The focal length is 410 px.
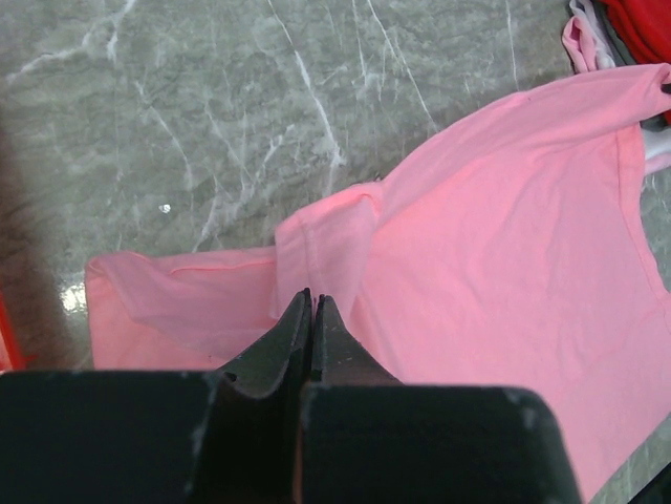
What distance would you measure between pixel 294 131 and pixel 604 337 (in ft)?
1.359

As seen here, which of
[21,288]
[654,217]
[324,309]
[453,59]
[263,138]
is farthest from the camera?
[654,217]

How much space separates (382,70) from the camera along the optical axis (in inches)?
14.97

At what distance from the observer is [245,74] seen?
0.325m

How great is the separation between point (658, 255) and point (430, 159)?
387mm

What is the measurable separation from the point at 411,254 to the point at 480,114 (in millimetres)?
154

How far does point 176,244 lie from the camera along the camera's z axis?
290 mm

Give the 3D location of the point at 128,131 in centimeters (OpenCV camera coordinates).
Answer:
(-14.4, -8.6, 28.5)

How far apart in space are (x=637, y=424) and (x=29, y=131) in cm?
64.9

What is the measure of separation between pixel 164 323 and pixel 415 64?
0.326m

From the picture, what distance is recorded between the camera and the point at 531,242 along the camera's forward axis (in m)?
0.432

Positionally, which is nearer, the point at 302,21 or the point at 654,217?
the point at 302,21

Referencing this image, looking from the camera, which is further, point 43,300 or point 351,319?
point 351,319

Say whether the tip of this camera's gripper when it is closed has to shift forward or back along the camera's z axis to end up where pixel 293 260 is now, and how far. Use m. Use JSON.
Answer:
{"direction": "forward", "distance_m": 0.150}

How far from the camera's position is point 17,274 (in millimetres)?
250

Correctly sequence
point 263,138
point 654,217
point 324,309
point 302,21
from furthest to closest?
point 654,217 > point 302,21 > point 263,138 > point 324,309

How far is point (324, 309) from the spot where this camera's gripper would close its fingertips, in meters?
0.025

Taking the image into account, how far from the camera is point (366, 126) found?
1.201 feet

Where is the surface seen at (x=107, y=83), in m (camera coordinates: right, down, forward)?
(-0.158, -0.119, 0.282)

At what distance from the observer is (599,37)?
0.484m

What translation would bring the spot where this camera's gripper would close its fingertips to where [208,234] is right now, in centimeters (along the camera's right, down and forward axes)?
(-8.6, -3.2, 15.0)

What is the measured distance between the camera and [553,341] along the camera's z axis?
42.9 cm

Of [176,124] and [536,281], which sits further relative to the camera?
[536,281]

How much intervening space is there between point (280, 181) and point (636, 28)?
43.9 centimetres

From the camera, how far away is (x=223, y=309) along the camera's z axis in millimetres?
291

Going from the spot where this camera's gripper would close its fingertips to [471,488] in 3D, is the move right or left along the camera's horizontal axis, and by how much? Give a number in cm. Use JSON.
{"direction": "right", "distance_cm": 1.6}

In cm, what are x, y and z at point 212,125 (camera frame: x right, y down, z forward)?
(-9.2, -9.8, 30.9)
